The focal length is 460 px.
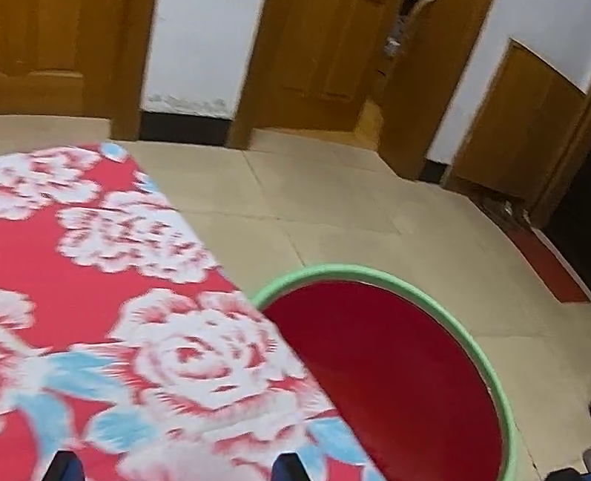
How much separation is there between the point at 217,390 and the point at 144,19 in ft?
4.907

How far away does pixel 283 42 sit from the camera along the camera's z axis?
188.9cm

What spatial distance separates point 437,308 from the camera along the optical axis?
0.396 meters

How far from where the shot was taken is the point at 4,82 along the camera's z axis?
1.485 meters

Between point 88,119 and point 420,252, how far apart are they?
4.546 ft

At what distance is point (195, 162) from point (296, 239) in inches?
19.56

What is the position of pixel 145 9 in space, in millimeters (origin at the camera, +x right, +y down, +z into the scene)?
(-442, -812, 1358)

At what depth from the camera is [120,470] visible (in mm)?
172

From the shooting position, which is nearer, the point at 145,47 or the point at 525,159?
the point at 145,47

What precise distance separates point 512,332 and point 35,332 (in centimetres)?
159.9

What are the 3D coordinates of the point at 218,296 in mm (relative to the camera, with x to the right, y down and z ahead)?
(-49, 36, 287)

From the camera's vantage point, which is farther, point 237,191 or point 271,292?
point 237,191

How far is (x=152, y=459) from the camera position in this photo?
181 mm

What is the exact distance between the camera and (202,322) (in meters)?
0.263

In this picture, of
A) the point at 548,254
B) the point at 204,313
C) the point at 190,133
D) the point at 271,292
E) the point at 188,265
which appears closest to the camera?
the point at 204,313

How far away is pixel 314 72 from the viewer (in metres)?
2.103

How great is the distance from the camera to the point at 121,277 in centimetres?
27.1

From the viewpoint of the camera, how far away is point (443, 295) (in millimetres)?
1495

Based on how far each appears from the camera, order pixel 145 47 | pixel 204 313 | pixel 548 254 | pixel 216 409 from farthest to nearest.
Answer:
1. pixel 548 254
2. pixel 145 47
3. pixel 204 313
4. pixel 216 409

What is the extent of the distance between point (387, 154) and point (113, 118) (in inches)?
53.99

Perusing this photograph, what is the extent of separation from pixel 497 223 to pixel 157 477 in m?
2.425

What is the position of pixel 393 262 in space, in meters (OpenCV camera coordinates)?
(0.333, 0.063, 1.531)
